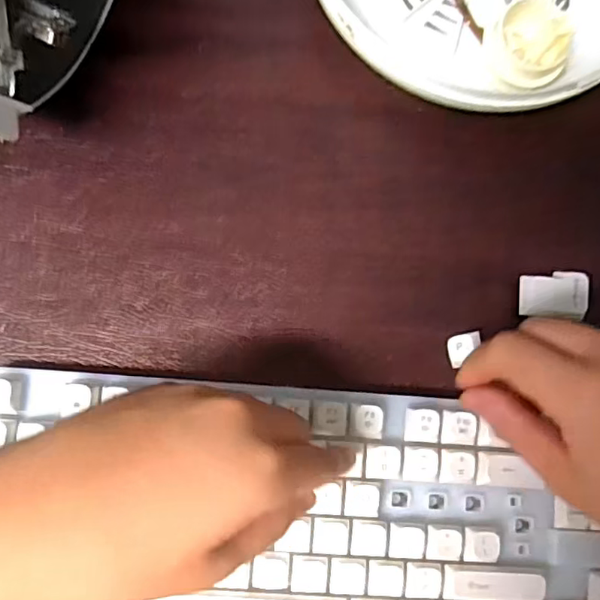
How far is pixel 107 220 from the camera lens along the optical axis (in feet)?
1.016

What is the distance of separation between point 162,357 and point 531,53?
10.45 inches

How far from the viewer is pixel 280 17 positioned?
355 mm

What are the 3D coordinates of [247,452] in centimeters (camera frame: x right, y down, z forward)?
(-1.7, 5.0, 17.4)

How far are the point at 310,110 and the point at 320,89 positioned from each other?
1.4 centimetres

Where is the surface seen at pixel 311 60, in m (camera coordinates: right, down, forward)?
(0.006, -0.133, 0.345)

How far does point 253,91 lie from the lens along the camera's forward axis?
337mm

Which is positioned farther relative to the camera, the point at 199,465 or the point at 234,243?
the point at 234,243

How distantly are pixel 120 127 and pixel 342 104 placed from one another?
0.125 metres

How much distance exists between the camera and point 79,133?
12.75 inches

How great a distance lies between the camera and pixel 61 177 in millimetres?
313

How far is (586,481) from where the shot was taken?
0.189m

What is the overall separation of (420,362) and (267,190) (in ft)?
0.417

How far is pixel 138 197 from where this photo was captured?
0.315 metres

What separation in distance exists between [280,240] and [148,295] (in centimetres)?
7.8

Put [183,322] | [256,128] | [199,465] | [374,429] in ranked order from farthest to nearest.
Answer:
[256,128] → [183,322] → [374,429] → [199,465]

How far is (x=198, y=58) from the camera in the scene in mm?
343

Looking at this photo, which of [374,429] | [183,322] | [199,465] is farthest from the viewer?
[183,322]

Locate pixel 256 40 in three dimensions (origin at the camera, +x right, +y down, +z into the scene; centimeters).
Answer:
(-2.6, -14.5, 34.9)

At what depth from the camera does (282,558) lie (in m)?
0.248

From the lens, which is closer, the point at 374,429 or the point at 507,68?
the point at 374,429

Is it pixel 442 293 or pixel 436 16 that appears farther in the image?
pixel 436 16

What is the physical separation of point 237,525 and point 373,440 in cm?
11.2
